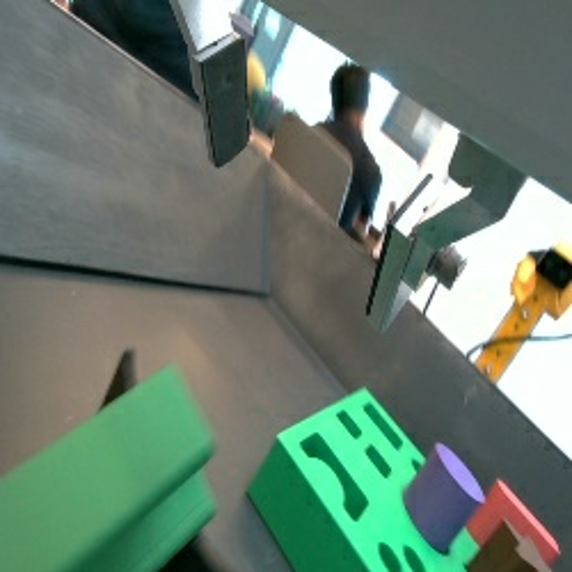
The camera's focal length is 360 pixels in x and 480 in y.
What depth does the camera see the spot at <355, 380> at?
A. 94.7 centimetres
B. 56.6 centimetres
B
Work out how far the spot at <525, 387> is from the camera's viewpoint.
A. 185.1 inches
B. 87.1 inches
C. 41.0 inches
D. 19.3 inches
B
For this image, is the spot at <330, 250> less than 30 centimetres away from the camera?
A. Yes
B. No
B
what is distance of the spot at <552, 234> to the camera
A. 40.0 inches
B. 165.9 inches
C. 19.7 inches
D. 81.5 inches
D
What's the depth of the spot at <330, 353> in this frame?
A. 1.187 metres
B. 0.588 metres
B
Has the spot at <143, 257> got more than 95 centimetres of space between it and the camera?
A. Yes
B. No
B
